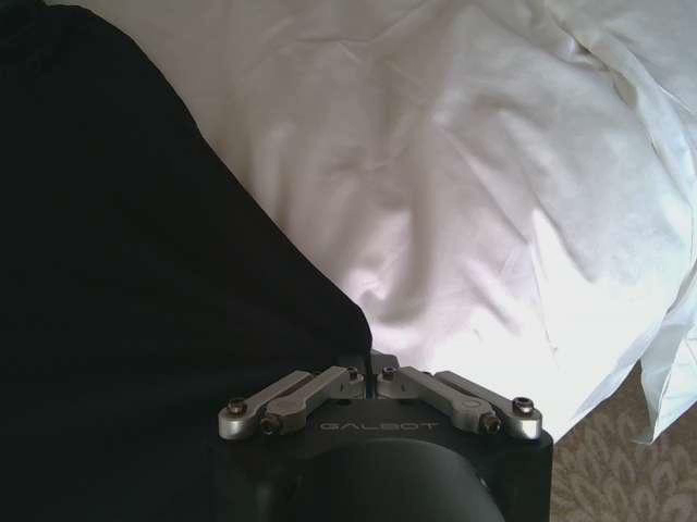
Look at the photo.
please estimate depth for pixel x=480, y=353
In centimetres, please. Tell me briefly.
Pixel x=480, y=353 appears at a camera distance of 27.4 centimetres.
Is the camera more than 20 centimetres away from the T-shirt at x=132, y=273? Reply YES or NO.
YES
At what distance from the camera does pixel x=117, y=231 appear? In centimetres, please. Tell me briefly.
The distance between the lens and pixel x=117, y=231 is 28.9 centimetres.
